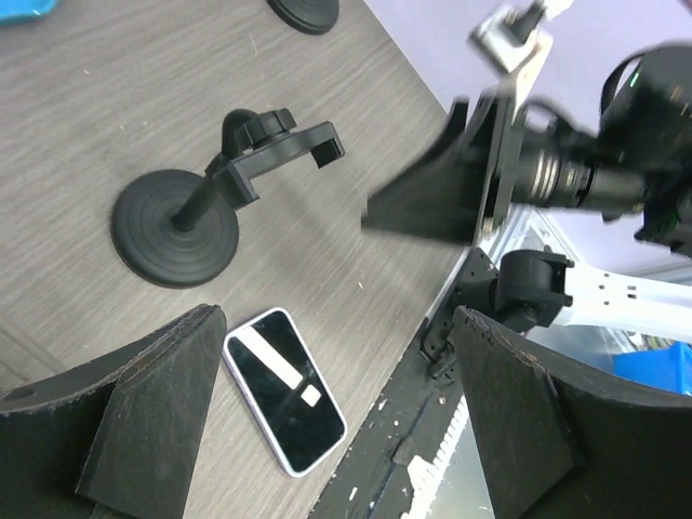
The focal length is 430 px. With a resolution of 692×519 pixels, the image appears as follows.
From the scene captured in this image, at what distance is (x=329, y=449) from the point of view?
1.356 feet

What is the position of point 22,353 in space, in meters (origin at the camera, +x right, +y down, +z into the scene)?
(-0.238, 0.067, 0.308)

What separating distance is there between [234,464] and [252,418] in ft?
0.132

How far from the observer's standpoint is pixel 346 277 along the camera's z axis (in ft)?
1.610

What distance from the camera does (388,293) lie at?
1.710 feet

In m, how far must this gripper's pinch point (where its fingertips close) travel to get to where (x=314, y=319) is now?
0.308

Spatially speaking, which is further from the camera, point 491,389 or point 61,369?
point 61,369

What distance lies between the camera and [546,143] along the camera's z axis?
0.292m

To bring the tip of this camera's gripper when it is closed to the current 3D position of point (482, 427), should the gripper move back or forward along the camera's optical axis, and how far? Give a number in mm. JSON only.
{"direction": "back", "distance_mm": 31}

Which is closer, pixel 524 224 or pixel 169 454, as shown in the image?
pixel 169 454

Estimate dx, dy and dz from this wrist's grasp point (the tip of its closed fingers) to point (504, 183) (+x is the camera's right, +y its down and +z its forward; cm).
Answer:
(10.6, -7.0, 12.8)

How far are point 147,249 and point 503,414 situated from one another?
33.5cm

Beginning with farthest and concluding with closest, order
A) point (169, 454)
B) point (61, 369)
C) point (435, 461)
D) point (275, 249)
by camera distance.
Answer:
point (435, 461) > point (275, 249) > point (61, 369) > point (169, 454)

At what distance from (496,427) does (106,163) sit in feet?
1.272

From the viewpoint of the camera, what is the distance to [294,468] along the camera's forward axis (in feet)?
1.279

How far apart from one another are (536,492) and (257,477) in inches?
13.78

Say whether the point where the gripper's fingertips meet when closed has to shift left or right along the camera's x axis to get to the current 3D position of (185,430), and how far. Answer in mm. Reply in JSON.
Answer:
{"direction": "left", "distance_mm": 39}

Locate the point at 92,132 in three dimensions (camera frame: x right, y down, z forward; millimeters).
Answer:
(-226, -115, 373)

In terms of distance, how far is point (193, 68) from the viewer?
445 millimetres

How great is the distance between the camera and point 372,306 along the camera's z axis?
19.77 inches

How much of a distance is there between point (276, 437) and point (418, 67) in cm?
58.0

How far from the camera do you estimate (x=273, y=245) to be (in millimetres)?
448

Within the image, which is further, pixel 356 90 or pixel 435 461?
pixel 356 90

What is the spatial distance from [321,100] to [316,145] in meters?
0.324

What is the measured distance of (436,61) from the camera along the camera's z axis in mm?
677

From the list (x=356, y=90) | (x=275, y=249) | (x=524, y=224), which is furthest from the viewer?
(x=524, y=224)

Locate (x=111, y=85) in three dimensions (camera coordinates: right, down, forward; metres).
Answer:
(-0.220, -0.164, 0.392)
